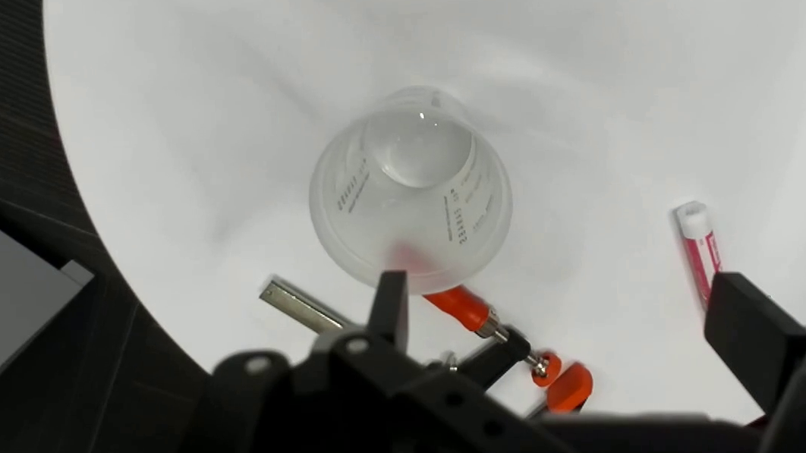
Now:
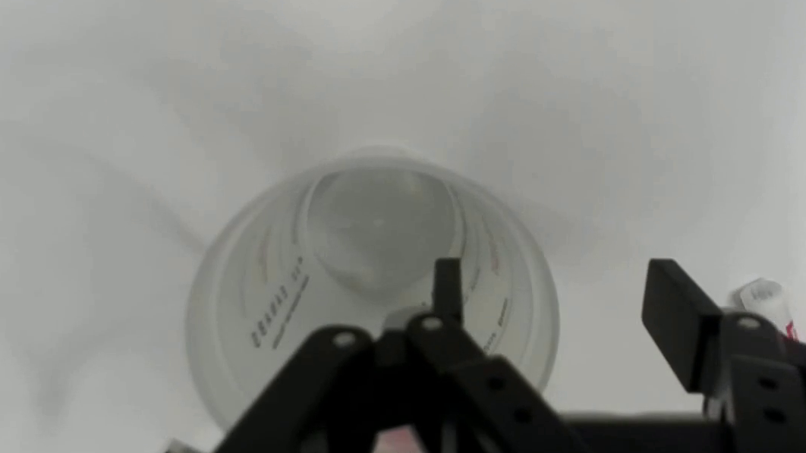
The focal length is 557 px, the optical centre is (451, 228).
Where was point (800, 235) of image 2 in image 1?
[724, 170]
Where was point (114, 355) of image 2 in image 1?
[241, 215]
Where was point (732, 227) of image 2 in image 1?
[672, 160]
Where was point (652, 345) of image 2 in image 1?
[606, 241]
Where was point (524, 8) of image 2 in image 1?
out of view
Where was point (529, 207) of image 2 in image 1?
[521, 136]
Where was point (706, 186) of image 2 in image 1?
[653, 129]
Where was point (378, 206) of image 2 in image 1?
[416, 128]
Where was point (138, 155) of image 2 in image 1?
[261, 85]
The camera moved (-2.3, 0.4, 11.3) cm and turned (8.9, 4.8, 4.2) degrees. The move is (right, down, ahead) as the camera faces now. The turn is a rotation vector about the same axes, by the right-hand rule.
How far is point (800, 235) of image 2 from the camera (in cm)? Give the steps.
Match in image 1: (724, 170)
Lens distortion: small
With the camera's turn undone = (724, 170) rotated by (-8.9, -4.8, -4.2) degrees = (665, 240)
Disparity in x = 665 - 800 = -135 px
Pixels from centre = 665 - 451 = 214 px
Depth = (focal length · move right - pixels from centre · move ahead) / disparity = (557 · (-2.3) - 214 · 11.3) / (-135) = (-1281.1 - 2418.2) / (-135) = -3699.3 / (-135) = 27.4 cm
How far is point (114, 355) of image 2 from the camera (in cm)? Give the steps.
Match in image 1: (241, 215)
Lens distortion: small
With the camera's turn undone = (241, 215) rotated by (-8.9, -4.8, -4.2) degrees = (186, 321)
Disparity in x = 186 - 114 = 72 px
Pixels from centre = 186 - 451 = -265 px
Depth = (focal length · move right - pixels from centre · move ahead) / disparity = (557 · (-2.3) - (-265) · 11.3) / 72 = (-1281.1 - (-2994.5)) / 72 = 1713.4 / 72 = 23.8 cm
